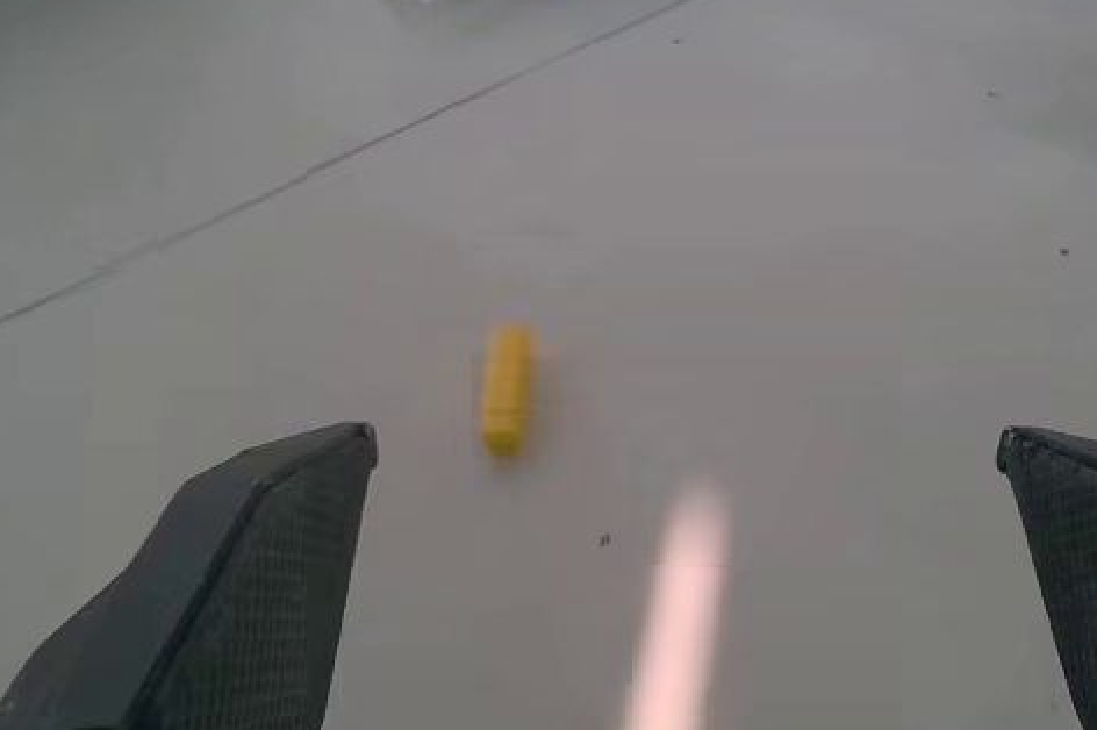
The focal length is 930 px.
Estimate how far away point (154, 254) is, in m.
0.291
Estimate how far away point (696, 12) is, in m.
0.369
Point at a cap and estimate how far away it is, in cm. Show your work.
Pixel: (503, 389)
Edges: (504, 457), (509, 324)
Apparent size = sqrt((509 - 504)**2 + (457 - 324)**2) = 133 px
Actual size ~ 3.4 cm
Depth = focal length * actual size / apparent size = 930 * 3.4 / 133 = 23.8 cm
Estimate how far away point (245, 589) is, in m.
0.068
